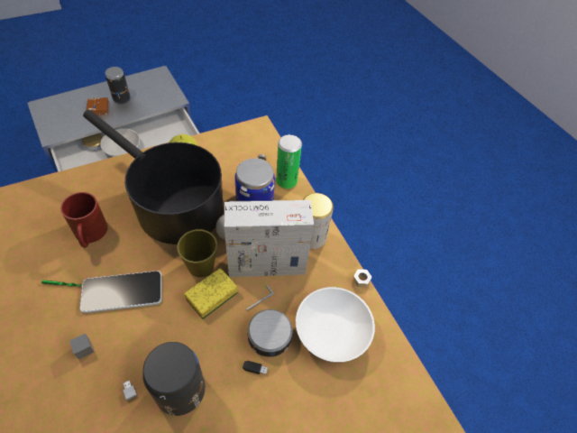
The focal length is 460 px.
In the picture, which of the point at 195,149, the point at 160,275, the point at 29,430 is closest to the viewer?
the point at 29,430

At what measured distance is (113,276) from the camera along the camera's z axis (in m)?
0.948

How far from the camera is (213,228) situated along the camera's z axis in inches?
40.75

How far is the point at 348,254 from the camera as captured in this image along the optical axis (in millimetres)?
1020

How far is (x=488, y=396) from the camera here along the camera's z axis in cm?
178.9

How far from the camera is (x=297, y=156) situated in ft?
3.394

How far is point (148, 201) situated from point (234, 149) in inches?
10.24

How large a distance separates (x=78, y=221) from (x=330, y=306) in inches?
21.10

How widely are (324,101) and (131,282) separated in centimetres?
205.7

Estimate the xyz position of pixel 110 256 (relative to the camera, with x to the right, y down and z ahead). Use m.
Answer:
(-0.378, 0.085, 0.985)

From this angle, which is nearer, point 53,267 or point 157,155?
point 53,267

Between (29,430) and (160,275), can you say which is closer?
(29,430)

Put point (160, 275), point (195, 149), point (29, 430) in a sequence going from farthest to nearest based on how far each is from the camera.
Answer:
point (195, 149) > point (160, 275) > point (29, 430)

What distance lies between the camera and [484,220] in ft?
7.526

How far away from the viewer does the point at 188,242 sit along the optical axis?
951 millimetres

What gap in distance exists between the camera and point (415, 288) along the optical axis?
2.049m

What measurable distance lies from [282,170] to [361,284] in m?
0.315

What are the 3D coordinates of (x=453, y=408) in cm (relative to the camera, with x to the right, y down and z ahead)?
(62.3, 72.5, 175.6)

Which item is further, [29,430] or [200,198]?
[200,198]

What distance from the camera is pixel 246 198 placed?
101.8 cm

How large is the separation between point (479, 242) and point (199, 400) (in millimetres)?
1777

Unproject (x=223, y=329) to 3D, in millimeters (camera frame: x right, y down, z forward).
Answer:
(-127, 220, 903)

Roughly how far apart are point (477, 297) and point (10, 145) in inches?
95.11
